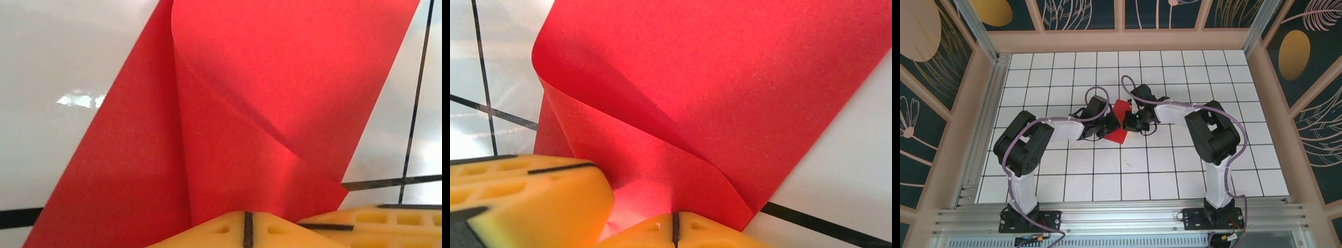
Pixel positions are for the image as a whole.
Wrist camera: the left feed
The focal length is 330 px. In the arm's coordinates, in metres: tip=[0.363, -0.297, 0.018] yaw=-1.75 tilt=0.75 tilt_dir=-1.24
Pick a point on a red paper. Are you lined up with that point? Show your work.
Red paper: pixel (296, 31)
Where the gripper would land if lowered straight down: (231, 216)
Gap right in the picture ~ 0.025 m
Gap up in the picture ~ 0.057 m
Picture right, in the arm's axes = (cos(yaw), sin(yaw)) = (cos(-1.75), sin(-1.75)) = (-0.178, -0.984)
Picture up, in the arm's axes = (-sin(yaw), cos(yaw)) = (0.984, -0.178)
Move = gap right * picture right + gap up * picture up = 0.025 * (-0.178, -0.984) + 0.057 * (0.984, -0.178) = (0.052, -0.035) m
Goal = tip + move = (0.363, -0.297) + (0.052, -0.035) = (0.415, -0.332) m
Distance to move = sqrt(0.052**2 + (-0.035)**2) = 0.063 m
Lined up (within 0.02 m)? 0.063 >= 0.02, so no
